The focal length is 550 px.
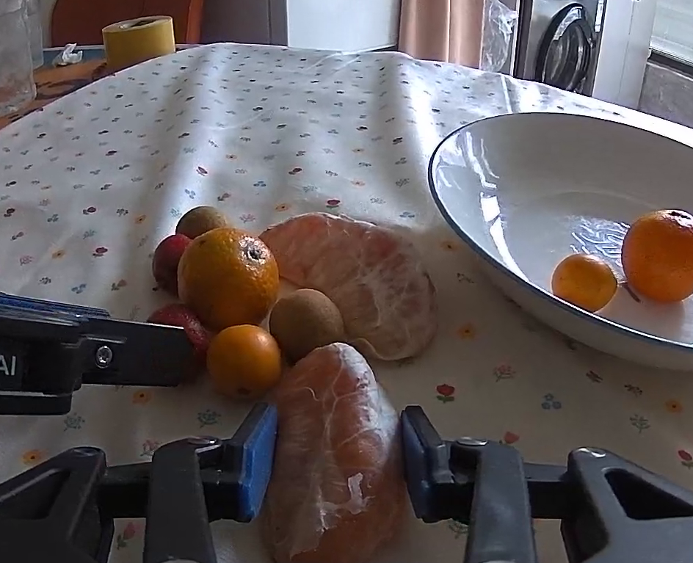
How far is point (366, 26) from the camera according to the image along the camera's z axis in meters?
1.126

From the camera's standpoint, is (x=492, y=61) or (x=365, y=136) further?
(x=492, y=61)

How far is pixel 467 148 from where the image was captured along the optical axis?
0.272m

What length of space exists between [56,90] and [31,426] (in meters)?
0.469

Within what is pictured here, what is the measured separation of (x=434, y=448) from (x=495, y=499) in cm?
2.8

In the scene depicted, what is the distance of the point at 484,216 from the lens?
0.827 ft

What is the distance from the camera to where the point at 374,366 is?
196mm

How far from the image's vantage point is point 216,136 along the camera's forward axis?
352mm

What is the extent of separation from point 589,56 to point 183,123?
6.365 feet

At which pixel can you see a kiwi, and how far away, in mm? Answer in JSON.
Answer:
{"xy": [307, 324], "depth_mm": 189}

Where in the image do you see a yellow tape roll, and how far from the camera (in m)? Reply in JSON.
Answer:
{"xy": [139, 40], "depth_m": 0.510}

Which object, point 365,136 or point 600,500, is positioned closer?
point 600,500

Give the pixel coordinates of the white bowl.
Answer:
(473, 212)

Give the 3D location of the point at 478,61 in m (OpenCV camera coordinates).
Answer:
(0.337, -0.563, 1.295)

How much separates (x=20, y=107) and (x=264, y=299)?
1.431ft

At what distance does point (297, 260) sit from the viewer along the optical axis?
0.759 feet

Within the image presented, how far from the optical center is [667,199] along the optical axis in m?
0.277

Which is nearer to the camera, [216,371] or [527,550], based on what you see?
[527,550]

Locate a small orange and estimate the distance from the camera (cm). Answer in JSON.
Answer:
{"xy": [584, 282], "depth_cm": 20.1}

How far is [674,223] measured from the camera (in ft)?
0.675

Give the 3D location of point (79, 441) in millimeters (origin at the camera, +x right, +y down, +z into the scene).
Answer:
(-90, 54, 163)
